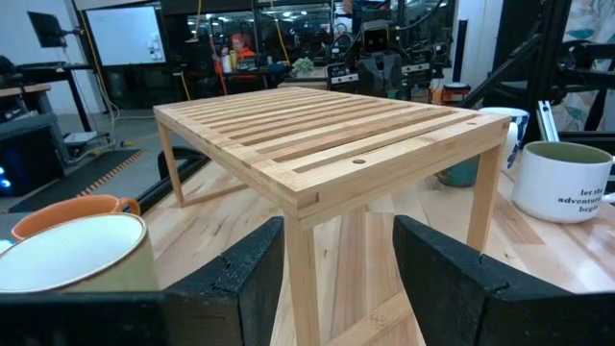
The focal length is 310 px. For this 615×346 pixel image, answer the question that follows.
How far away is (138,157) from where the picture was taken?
3638 millimetres

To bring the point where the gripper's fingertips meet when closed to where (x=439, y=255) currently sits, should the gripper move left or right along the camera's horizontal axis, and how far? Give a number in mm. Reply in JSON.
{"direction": "right", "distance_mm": 21}

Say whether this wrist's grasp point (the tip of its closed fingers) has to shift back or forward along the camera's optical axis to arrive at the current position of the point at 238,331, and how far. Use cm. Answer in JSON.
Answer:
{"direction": "back", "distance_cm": 5.0}

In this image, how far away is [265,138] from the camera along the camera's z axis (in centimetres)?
27.7

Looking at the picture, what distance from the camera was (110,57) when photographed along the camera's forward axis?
17.070 feet

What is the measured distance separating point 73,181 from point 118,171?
1.346 feet

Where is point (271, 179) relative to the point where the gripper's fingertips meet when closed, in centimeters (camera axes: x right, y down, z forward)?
(-3.4, -1.7, 8.6)

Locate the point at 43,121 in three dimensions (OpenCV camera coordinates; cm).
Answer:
(-278.8, -56.6, 321.4)

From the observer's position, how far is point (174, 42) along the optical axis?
4.980 meters

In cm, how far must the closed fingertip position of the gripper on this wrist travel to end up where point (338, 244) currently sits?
31.3

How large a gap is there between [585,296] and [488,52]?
5667mm

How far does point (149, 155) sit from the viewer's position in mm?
3684

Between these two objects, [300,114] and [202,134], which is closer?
[202,134]

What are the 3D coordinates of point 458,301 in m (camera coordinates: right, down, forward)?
(0.032, 0.027, 0.067)

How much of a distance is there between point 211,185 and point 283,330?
401 millimetres

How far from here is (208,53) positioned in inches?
188.35

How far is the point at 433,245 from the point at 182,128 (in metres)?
0.336

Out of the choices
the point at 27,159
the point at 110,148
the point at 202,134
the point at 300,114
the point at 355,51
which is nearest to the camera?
the point at 202,134

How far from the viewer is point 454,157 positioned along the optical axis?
0.858 ft

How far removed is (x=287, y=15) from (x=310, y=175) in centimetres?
527.0

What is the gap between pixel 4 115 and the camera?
3160mm

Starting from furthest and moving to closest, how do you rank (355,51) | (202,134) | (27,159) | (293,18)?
(293,18) → (27,159) → (355,51) → (202,134)

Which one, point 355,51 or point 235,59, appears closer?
point 355,51

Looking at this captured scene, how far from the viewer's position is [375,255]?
0.386 metres

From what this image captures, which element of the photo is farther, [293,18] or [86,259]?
[293,18]

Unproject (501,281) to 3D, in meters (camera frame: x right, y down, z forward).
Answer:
(0.038, 0.021, 0.061)

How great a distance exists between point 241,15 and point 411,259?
567.2 centimetres
